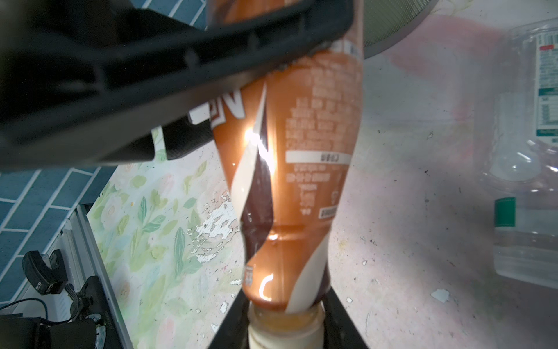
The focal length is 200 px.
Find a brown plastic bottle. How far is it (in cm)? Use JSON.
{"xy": [285, 125], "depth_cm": 5.4}
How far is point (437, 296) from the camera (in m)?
0.162
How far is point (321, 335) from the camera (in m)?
0.071
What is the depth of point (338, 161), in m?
0.062
